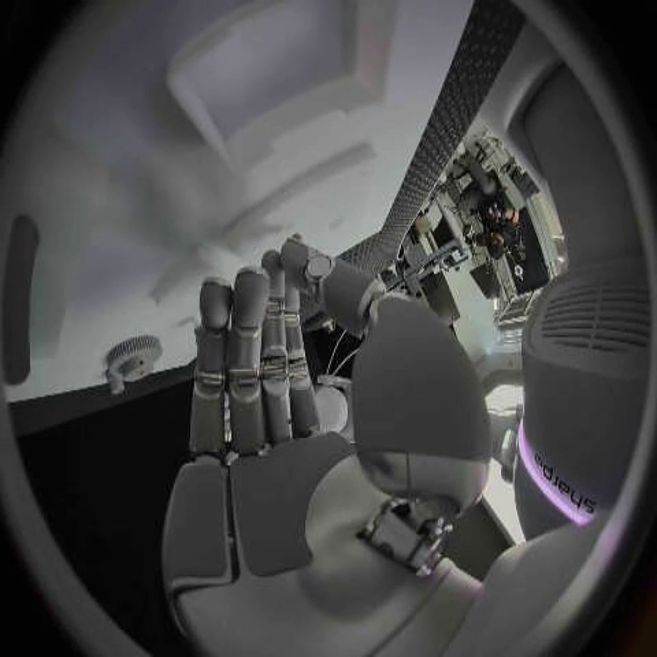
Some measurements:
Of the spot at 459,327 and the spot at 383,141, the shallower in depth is the spot at 383,141.
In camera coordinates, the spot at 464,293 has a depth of 232.3 cm.
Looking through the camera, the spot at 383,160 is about 11.6 cm away.
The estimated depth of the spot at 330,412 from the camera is 31.1 cm.
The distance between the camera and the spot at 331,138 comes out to 8.1 cm.
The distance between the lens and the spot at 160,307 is 11.5 cm.
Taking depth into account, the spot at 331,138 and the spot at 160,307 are 15.9 cm apart.
